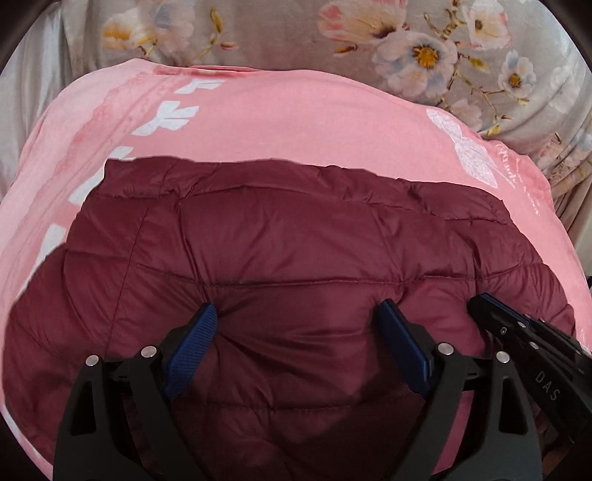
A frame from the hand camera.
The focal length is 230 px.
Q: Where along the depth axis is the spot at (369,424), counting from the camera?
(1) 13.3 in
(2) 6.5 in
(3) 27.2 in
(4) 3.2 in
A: 4
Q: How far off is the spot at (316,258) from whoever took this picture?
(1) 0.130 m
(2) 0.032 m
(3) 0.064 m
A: 1
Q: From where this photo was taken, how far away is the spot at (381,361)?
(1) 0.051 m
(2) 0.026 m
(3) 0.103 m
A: 3
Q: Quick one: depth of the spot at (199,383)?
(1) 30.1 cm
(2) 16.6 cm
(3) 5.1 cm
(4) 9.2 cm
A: 4
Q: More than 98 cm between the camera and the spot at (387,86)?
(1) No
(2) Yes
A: 1
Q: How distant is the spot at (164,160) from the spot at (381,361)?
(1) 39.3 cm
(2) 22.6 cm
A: 2
